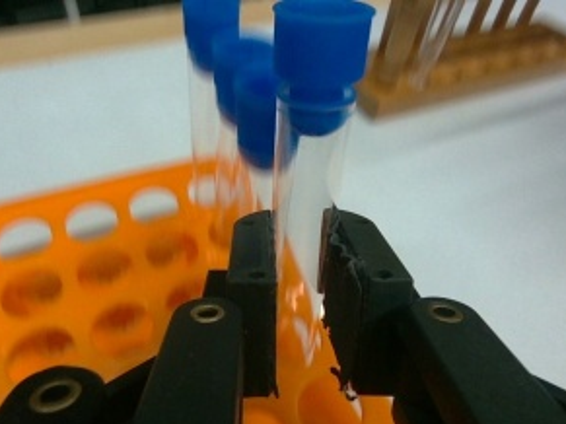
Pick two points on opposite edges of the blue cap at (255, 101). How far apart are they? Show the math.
True span ~ 1.9 cm
Endpoints: (255, 63), (255, 166)
Span in the image = 166 - 63 = 103 px
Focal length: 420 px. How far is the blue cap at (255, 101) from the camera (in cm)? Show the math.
Distance from the camera = focal length * true span / span in the image = 420 * 1.9 / 103 = 7.7 cm
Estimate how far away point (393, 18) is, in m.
0.290
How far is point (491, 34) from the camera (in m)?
0.355
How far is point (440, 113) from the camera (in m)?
0.298
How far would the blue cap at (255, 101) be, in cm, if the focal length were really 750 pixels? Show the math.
Distance from the camera = focal length * true span / span in the image = 750 * 1.9 / 103 = 13.8 cm
